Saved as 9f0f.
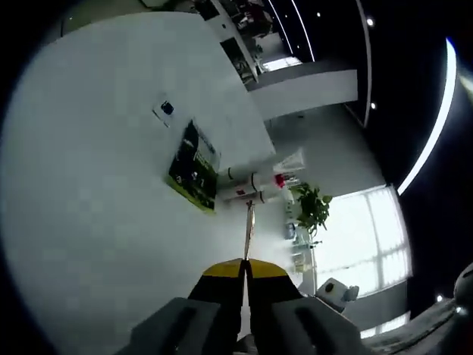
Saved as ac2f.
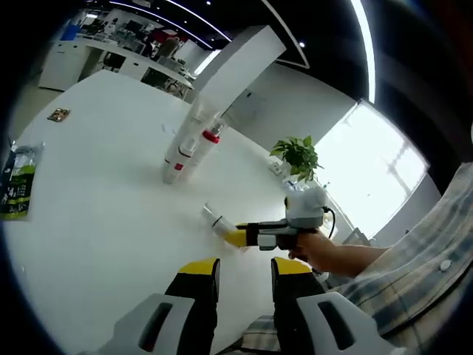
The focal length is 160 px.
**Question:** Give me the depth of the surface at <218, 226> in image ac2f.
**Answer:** 0.29 m

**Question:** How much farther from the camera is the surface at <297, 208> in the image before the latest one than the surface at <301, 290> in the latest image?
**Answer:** 1.01 m

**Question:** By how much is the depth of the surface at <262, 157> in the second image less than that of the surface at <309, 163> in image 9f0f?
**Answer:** 1.47 m

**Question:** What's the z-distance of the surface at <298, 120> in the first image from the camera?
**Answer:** 3.24 m

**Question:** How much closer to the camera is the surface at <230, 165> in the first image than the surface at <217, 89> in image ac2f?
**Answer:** 1.86 m

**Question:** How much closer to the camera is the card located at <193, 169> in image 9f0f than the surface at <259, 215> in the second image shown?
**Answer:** 0.22 m

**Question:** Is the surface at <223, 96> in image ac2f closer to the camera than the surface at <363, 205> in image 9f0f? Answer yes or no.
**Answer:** No

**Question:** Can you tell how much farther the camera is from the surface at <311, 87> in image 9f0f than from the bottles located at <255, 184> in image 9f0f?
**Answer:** 1.84 m

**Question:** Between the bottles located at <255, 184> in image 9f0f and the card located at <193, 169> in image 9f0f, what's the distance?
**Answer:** 0.11 m

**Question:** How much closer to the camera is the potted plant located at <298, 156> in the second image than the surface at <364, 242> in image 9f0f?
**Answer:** 0.64 m

